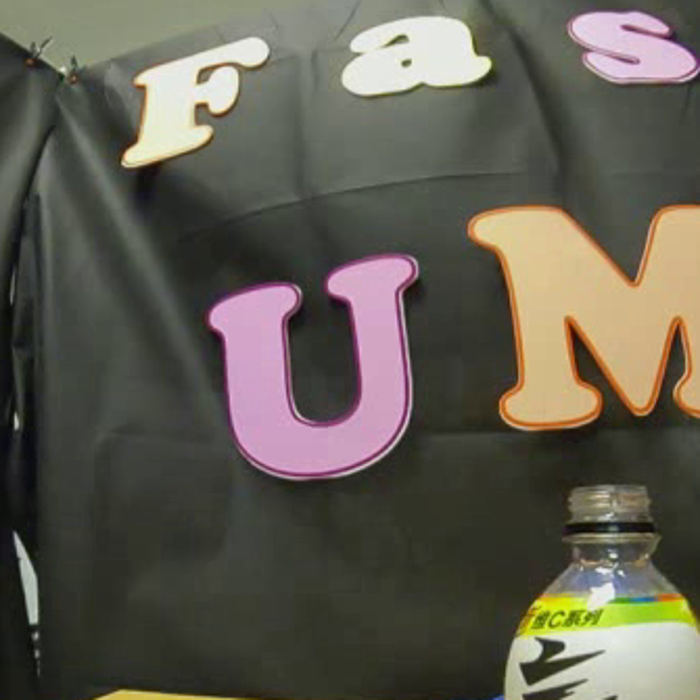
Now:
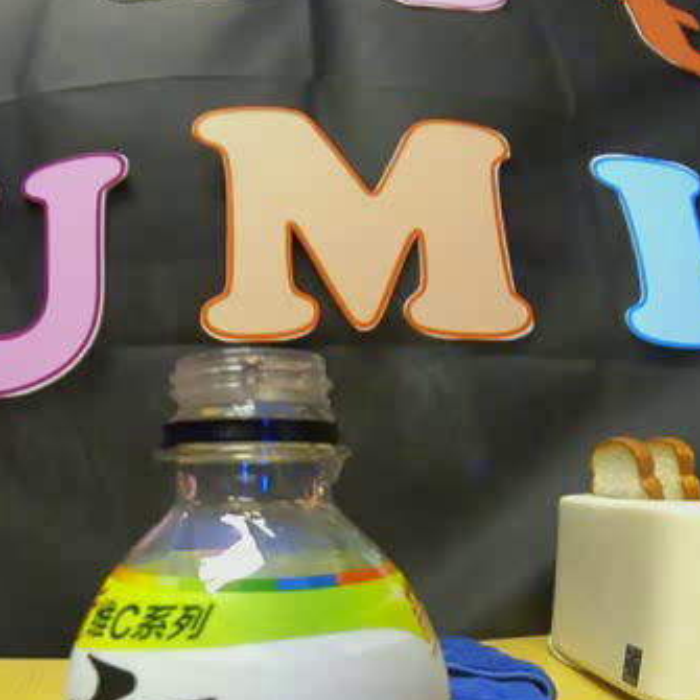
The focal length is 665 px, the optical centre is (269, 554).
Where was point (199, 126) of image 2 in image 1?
[474, 228]
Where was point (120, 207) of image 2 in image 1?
[415, 307]
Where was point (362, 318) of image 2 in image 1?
[639, 404]
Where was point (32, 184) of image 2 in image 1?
[333, 284]
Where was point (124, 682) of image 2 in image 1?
[559, 659]
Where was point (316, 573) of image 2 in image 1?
[652, 605]
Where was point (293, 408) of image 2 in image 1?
[632, 516]
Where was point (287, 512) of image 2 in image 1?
[635, 573]
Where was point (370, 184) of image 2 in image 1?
[631, 276]
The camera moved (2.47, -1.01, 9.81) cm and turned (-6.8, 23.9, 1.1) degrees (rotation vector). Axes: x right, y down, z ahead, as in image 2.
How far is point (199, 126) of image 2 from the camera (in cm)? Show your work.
Match in image 1: (474, 228)
Lens distortion: too large to triangulate
Estimated depth ≈ 59.0 cm
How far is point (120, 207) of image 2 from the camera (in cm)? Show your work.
Match in image 1: (415, 307)
Lens distortion: too large to triangulate
Estimated depth ≈ 61.6 cm
